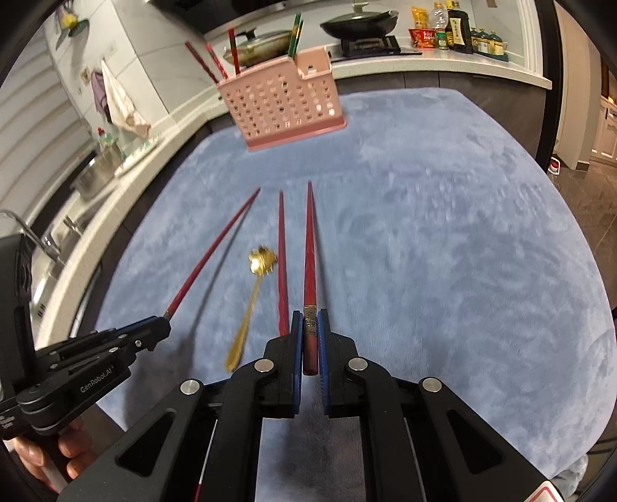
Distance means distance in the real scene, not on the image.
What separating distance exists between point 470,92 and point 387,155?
640 millimetres

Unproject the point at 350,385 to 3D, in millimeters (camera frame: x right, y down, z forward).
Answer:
(13, 41, 68)

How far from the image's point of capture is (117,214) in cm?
37.6

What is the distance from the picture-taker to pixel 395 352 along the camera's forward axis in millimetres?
148

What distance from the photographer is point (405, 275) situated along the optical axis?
0.179 meters

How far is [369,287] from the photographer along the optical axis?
0.184 metres

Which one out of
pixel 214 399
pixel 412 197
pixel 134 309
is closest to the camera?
pixel 214 399

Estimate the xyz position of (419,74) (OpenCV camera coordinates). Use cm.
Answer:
(33.5, -56.5, 50.8)

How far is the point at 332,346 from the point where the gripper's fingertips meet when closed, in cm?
4.3

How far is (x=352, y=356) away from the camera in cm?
8.2

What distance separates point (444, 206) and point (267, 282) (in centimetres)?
18.7

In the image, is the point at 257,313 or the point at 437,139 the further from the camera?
the point at 437,139

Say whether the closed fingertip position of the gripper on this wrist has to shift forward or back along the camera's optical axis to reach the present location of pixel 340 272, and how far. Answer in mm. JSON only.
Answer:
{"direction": "forward", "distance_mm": 71}

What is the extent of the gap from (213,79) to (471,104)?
48.8 cm

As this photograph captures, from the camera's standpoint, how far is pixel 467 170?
0.223 metres

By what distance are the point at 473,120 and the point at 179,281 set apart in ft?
1.678

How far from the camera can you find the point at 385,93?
41.9 centimetres

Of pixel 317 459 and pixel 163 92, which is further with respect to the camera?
pixel 163 92

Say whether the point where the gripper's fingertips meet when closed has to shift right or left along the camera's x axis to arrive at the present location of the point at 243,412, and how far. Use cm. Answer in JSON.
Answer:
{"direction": "left", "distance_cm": 1.9}

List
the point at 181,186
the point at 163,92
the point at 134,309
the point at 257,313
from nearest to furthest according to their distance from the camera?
1. the point at 257,313
2. the point at 134,309
3. the point at 181,186
4. the point at 163,92

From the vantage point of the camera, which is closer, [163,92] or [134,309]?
[134,309]

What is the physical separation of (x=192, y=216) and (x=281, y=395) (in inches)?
13.07

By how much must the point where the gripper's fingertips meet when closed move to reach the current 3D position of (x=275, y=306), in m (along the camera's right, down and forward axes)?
(-0.030, 0.003, 0.070)

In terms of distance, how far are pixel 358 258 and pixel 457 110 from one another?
376 mm

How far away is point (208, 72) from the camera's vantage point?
0.887ft

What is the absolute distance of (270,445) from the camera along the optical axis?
0.129 metres

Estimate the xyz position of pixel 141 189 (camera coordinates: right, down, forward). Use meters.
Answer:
(-0.396, -0.163, 0.441)
